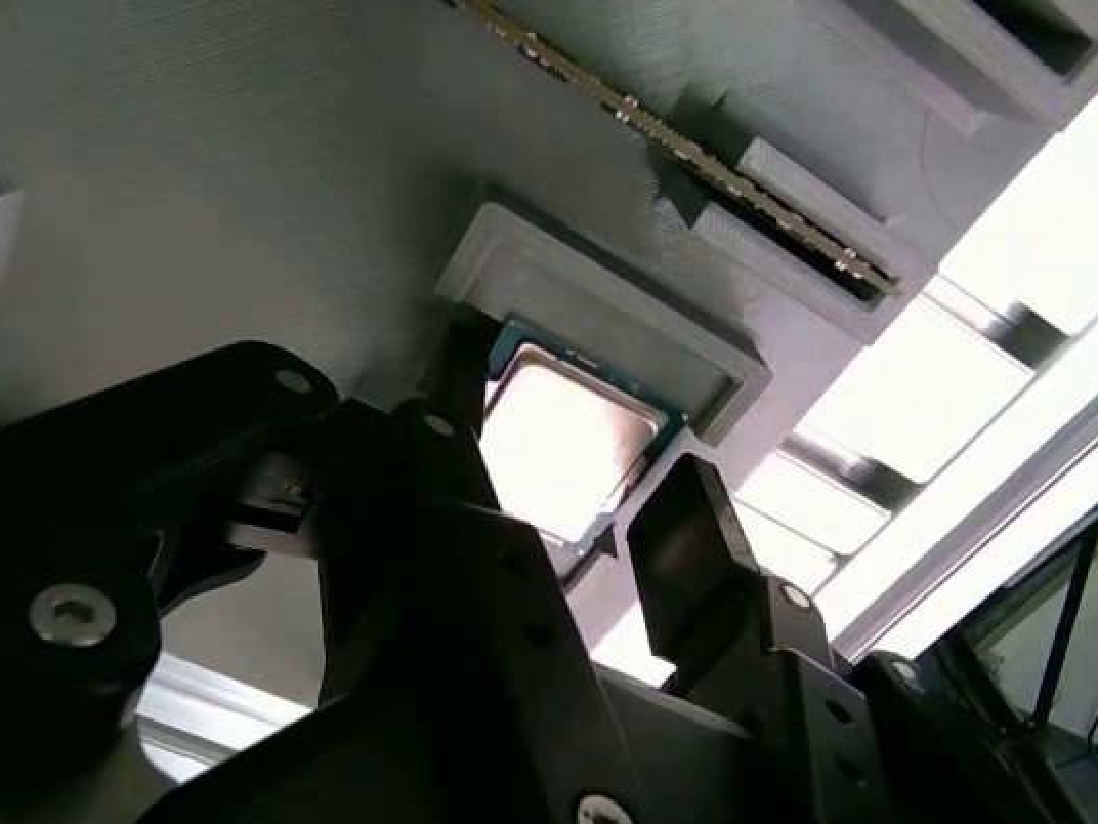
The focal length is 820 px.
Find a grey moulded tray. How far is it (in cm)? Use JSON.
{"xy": [521, 265], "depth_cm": 13.2}
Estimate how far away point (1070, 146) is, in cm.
13.7
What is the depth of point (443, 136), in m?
0.13
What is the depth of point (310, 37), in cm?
12.3
